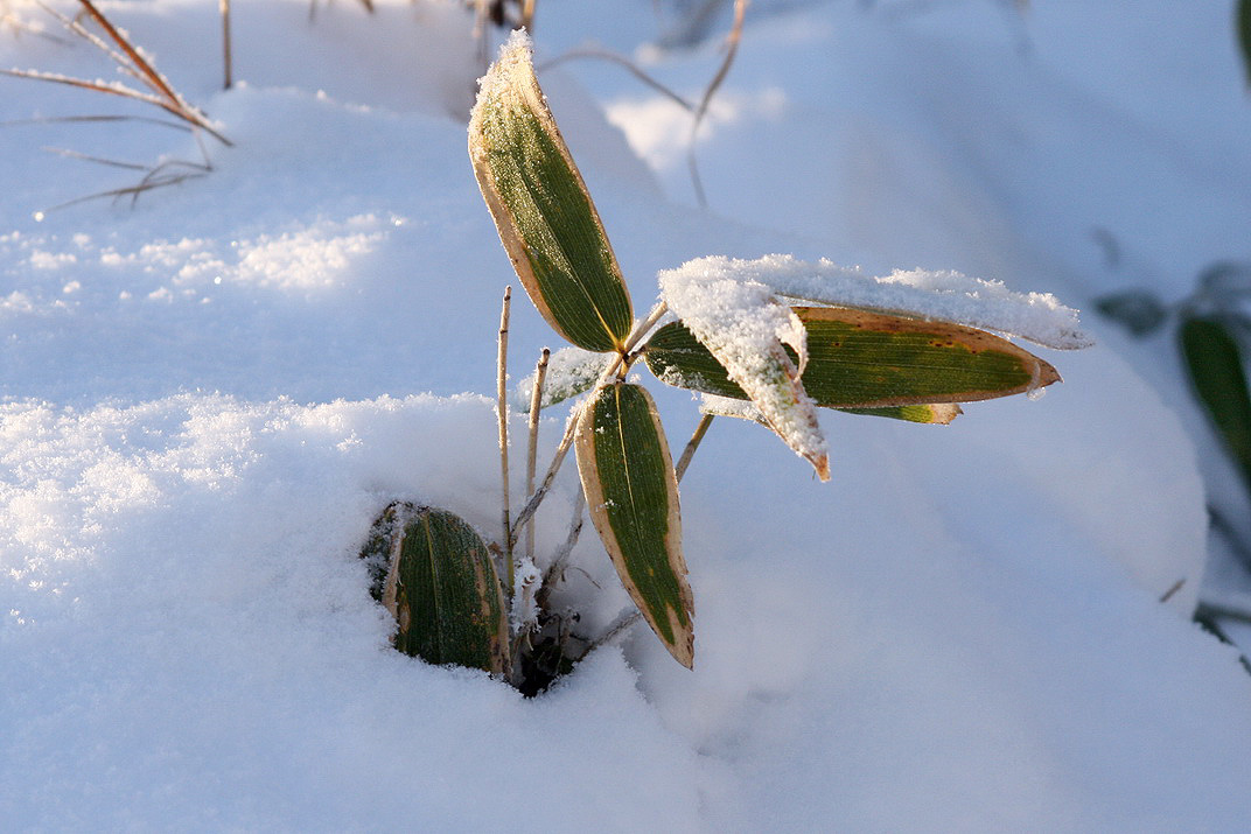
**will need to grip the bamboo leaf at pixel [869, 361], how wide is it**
roughly 3.1 centimeters

